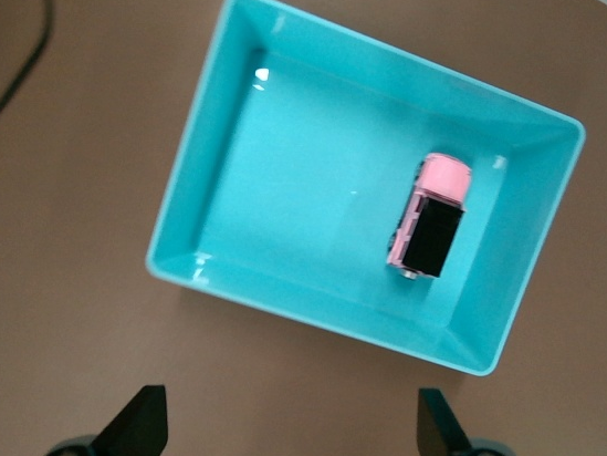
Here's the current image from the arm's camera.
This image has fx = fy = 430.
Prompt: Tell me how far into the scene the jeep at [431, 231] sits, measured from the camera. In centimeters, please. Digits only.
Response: 41.7

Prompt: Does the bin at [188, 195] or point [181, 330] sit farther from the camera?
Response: point [181, 330]

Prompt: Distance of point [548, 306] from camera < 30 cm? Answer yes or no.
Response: no

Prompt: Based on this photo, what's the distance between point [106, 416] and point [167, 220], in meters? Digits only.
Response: 0.260

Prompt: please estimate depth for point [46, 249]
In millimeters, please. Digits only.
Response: 458

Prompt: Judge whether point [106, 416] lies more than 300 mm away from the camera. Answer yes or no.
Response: yes

